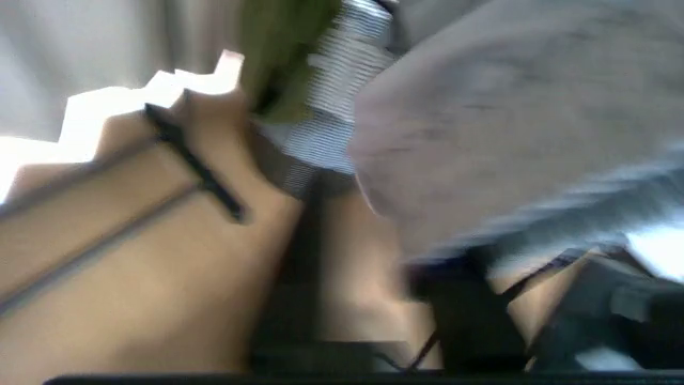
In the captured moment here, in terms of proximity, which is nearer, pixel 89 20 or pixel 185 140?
pixel 89 20

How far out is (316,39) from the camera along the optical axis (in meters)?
0.464

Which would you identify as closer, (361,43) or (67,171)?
(361,43)

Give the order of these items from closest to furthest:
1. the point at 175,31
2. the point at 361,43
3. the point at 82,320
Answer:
the point at 361,43, the point at 82,320, the point at 175,31

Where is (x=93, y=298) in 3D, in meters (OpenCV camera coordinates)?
(-0.439, 0.198, 0.620)

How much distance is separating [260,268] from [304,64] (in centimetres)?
44.2

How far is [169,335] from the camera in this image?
2.072 ft

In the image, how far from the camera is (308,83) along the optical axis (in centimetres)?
52.4

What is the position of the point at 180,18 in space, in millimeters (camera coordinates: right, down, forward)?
(-331, -357, 729)

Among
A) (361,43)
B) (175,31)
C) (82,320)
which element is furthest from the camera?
(175,31)

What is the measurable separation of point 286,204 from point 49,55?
20.61 inches

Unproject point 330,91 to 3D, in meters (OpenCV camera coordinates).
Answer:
(-0.012, -0.148, 0.528)

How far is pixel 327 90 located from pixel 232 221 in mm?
389

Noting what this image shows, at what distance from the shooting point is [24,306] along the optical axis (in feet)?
1.923

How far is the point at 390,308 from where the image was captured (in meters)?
0.783

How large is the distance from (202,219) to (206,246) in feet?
0.201

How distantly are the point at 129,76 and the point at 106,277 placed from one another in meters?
0.435

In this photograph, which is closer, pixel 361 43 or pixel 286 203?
pixel 361 43

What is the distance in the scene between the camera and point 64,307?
60.2 cm

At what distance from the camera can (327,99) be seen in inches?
21.38

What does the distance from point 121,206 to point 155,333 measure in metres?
0.264

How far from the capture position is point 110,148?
29.76 inches

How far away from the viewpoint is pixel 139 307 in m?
0.636
